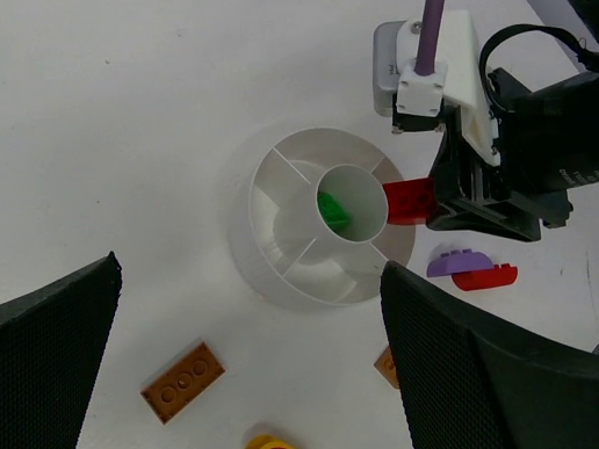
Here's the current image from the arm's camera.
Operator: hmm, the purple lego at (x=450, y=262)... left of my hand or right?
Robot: Right
